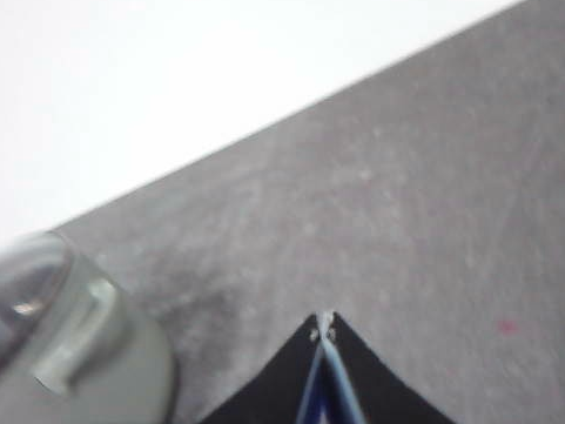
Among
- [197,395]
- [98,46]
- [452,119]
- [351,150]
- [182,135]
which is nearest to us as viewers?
[197,395]

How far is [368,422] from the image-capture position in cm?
8.0

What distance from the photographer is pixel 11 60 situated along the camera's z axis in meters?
0.82

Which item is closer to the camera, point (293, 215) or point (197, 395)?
point (197, 395)

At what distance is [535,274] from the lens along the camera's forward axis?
1.082 feet

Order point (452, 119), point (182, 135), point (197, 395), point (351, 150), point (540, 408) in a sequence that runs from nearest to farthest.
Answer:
point (540, 408)
point (197, 395)
point (452, 119)
point (351, 150)
point (182, 135)

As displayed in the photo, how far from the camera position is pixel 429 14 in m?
0.72

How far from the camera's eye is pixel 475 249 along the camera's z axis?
0.38 m

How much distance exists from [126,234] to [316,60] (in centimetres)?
37.1

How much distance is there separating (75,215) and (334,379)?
96.7 centimetres

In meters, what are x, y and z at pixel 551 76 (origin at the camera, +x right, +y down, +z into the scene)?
(0.261, -0.132, 0.502)

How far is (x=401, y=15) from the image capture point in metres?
0.72

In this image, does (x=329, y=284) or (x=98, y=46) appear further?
(x=98, y=46)

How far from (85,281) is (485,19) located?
0.60 meters

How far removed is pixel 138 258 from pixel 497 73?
483 millimetres

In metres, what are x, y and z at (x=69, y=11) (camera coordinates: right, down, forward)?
(-0.293, -0.278, 0.770)

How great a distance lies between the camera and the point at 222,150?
85.2 cm

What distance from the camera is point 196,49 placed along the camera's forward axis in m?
0.78

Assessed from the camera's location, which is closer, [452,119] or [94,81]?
[452,119]

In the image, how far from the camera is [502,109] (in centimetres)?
50.2

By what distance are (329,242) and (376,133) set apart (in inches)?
7.22

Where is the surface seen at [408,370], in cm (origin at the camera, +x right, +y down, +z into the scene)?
(7.9, 10.0, 32.7)

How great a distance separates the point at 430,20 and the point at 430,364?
0.55m
